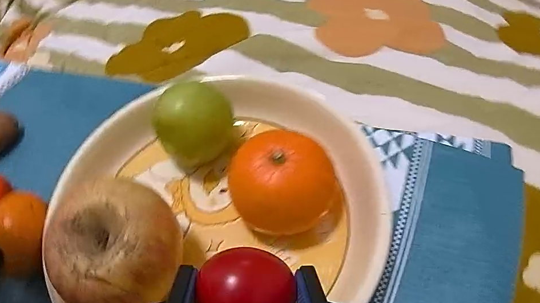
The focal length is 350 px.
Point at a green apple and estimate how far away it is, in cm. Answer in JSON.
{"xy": [193, 122], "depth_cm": 19.7}
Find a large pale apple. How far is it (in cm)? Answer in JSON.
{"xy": [113, 242], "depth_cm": 14.3}
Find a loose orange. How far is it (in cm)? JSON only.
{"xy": [16, 226], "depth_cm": 17.9}
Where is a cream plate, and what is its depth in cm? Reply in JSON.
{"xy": [363, 165], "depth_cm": 18.3}
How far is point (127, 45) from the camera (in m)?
0.702
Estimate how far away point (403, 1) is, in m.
0.615
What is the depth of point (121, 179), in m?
0.161
